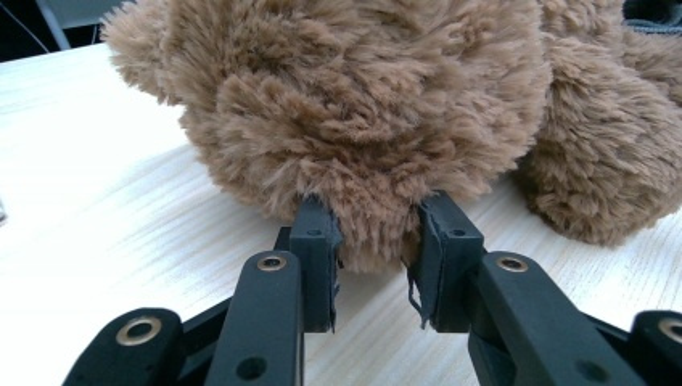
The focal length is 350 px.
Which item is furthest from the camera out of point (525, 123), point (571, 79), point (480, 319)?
point (571, 79)

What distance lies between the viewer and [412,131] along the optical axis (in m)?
0.083

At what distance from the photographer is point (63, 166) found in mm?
198

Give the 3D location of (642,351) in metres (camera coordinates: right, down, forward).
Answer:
(0.047, 0.025, 0.055)

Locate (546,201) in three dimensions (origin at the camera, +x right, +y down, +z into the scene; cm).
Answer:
(9.8, 0.4, 16.6)

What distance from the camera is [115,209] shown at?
0.569 feet

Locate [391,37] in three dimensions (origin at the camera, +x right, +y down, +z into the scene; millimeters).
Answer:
(11, -35, 78)

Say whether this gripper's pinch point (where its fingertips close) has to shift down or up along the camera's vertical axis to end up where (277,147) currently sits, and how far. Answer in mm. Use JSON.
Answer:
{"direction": "up", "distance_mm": 19}

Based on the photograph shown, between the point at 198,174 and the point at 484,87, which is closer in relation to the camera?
the point at 484,87

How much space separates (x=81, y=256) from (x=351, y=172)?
137 mm

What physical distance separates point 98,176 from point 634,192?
0.258m

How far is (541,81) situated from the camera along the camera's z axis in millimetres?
91

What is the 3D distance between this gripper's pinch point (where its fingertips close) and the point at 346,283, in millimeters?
44

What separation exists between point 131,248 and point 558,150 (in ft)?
0.634

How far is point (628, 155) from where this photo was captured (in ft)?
0.442

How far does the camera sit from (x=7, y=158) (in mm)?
202

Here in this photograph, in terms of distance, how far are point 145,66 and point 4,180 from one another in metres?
0.141

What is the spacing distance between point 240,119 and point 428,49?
4.7cm

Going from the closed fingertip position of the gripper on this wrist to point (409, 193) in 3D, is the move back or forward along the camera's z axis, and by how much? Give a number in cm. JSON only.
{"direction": "back", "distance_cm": 2.5}

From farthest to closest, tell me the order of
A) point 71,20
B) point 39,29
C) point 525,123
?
point 71,20, point 39,29, point 525,123

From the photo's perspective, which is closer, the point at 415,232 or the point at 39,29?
the point at 415,232

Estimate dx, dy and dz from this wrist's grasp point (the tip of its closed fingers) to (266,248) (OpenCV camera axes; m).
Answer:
(-0.043, 0.017, 0.044)

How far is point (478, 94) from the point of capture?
8.7cm

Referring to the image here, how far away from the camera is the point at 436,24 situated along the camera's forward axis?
0.078 metres

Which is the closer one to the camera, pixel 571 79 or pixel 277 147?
pixel 277 147

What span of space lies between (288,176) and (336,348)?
71mm

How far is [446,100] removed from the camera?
0.082m
